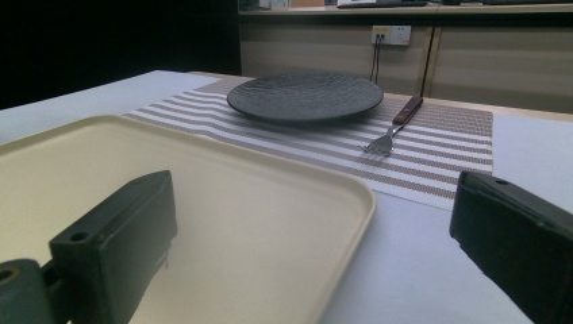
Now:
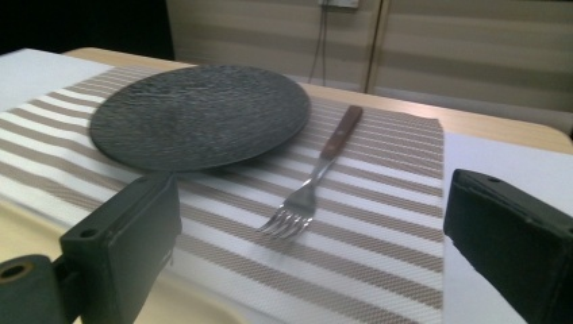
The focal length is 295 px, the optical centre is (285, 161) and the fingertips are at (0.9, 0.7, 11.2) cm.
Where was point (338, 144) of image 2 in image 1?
[406, 116]
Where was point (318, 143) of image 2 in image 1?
[389, 118]
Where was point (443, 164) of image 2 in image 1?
[492, 129]
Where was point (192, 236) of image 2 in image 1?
[310, 157]
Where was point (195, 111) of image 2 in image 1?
[293, 99]
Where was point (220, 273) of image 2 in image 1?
[335, 172]
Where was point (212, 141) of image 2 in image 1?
[311, 113]
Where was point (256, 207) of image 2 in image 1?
[350, 146]
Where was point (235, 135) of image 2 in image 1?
[327, 110]
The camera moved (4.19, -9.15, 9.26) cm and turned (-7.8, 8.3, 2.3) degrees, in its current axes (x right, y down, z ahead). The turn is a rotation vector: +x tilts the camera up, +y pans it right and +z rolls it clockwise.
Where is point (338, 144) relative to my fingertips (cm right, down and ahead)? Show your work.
Same point in image 1: (406, 116)
Lens distortion: small
With the camera's turn undone = (406, 116) rotated by (7.8, -8.3, -2.3) degrees = (359, 73)
Shift in y = 73 - 144 = -71 px
Pixels from centre = 73 - 161 = -88 px
Depth = (focal length × move down - pixels from centre × move ahead) / shift = (295 × (-9.15) - (-88) × 9.26) / (-71) = (-2699.25 - (-814.88)) / (-71) = -1884.37 / (-71) = 26.5 cm
Right of the camera = (x - centre x) × depth / focal length = (338 - 285) × 26.5 / 295 = 4.8 cm
Down from the camera = (y - centre y) × depth / focal length = (144 - 161) × 26.5 / 295 = -1.5 cm
From the fingertips = (right, down, depth) - fingertips = (4.8, -1.5, 26.5) - (0.9, 0.7, 11.2) = (3.9, -2.2, 15.3) cm
If I closed now, would that point be between the fingertips? no
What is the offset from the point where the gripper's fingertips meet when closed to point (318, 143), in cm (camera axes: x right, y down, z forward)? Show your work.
Same point in image 1: (389, 118)
Lens distortion: small
With the camera's turn undone = (389, 118) rotated by (7.8, -8.3, -2.3) degrees = (343, 75)
Shift in y = 75 - 143 = -68 px
Pixels from centre = 75 - 161 = -86 px
Depth = (focal length × move down - pixels from centre × move ahead) / shift = (295 × (-9.15) - (-86) × 9.26) / (-68) = (-2699.25 - (-796.36)) / (-68) = -1902.89 / (-68) = 28.0 cm
Right of the camera = (x - centre x) × depth / focal length = (318 - 285) × 28.0 / 295 = 3.1 cm
Down from the camera = (y - centre y) × depth / focal length = (143 - 161) × 28.0 / 295 = -1.7 cm
From the fingertips = (right, down, depth) - fingertips = (3.1, -1.7, 28.0) - (0.9, 0.7, 11.2) = (2.2, -2.4, 16.8) cm
If I closed now, would that point be between the fingertips? no
